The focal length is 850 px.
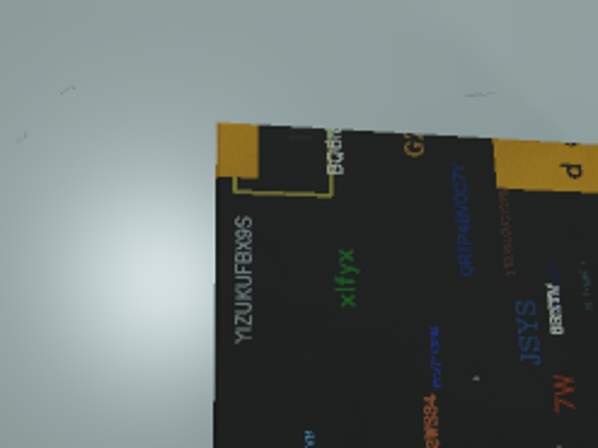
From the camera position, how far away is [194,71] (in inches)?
8.18

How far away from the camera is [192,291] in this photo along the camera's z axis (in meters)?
0.188

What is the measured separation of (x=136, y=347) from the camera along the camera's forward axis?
183 millimetres

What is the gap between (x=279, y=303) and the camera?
0.548 ft

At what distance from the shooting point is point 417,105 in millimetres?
210

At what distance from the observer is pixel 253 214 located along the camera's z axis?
17.3 cm

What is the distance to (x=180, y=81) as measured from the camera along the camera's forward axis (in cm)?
20.7

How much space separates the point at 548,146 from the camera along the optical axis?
185 mm

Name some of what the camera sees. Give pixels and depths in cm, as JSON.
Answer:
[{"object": "box", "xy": [444, 364], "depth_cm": 16.5}]
